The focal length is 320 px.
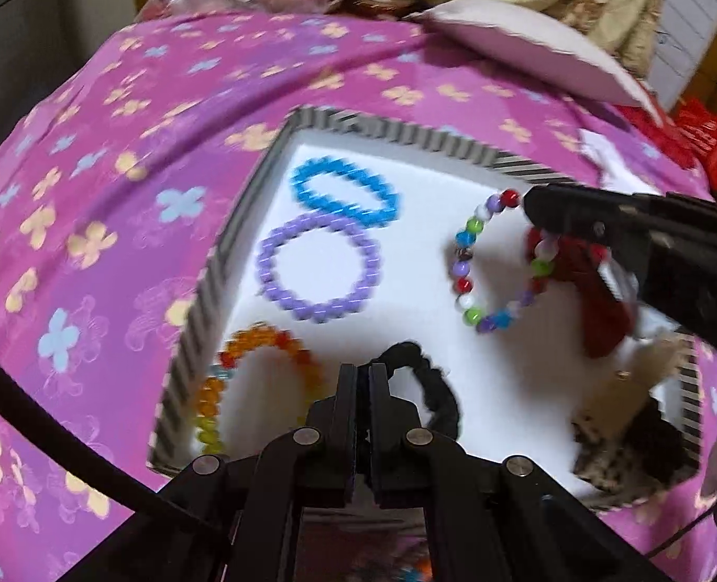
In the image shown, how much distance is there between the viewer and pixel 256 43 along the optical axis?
337mm

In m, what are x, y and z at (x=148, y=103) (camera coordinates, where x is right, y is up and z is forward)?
(-0.232, 0.206, 0.253)

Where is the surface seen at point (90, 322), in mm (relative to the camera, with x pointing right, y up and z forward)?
(-163, -19, 145)

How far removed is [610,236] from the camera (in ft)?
0.273

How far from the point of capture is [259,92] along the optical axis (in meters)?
0.235

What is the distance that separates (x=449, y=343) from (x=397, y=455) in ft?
0.323

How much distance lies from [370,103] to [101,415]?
32.6 cm

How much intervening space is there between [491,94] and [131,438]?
1.576ft

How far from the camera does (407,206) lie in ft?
0.678

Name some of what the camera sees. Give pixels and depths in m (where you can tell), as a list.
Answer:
- purple bead bracelet (317, 269)
- black fabric scrunchie (430, 384): 0.149 m
- orange-yellow bead bracelet (260, 384)
- blue bead bracelet (346, 193)

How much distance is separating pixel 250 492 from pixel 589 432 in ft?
0.574

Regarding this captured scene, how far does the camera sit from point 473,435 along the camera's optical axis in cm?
14.5

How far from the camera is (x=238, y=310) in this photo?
15.9 cm

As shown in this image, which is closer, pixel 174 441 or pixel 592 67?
pixel 174 441

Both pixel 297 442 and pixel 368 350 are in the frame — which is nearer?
pixel 297 442

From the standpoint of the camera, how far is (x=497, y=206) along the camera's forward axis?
0.141 metres

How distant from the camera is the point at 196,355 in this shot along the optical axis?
0.420ft

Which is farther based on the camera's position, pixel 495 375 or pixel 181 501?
pixel 495 375
